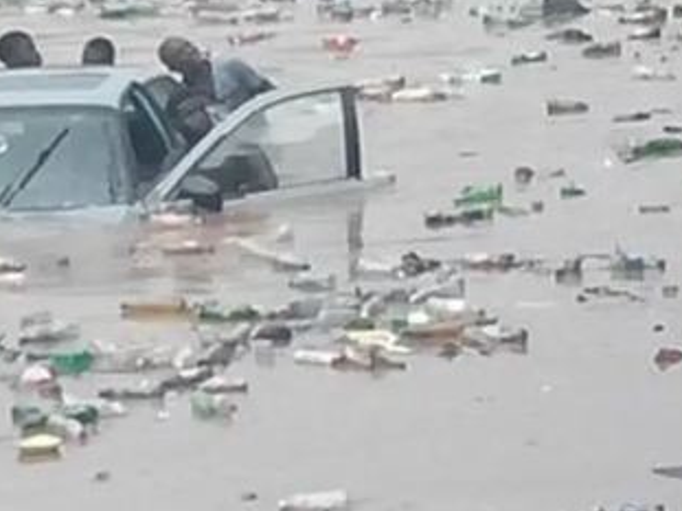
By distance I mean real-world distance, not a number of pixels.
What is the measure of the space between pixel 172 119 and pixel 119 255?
123cm

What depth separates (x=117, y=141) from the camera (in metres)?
17.5

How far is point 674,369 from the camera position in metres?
15.0

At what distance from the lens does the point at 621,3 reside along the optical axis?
25923 mm

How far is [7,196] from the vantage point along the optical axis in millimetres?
17504

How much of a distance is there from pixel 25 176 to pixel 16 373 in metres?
2.49

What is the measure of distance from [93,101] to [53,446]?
139 inches

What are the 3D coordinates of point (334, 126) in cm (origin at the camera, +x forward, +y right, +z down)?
(1861, -3, -65)

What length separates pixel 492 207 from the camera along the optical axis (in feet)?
61.7

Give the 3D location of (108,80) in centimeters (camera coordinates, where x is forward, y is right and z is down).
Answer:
(1726, -109, -82)

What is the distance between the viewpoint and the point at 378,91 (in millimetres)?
22427

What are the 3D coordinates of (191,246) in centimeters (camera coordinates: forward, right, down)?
(1705, -69, -4)

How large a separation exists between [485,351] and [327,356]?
2.17ft

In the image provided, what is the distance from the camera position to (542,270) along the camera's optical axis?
17274 mm

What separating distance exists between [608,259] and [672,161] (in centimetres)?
280

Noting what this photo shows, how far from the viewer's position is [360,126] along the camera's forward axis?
20.9m

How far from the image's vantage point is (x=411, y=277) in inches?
670
